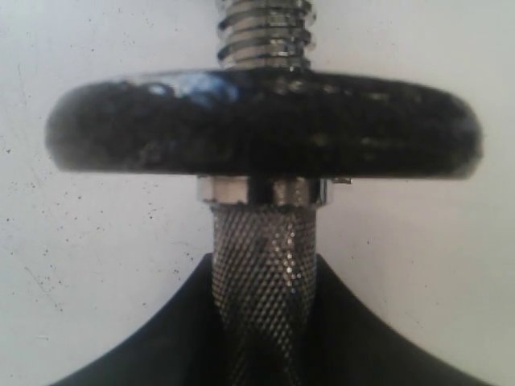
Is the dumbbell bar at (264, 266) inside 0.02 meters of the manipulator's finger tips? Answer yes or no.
No.
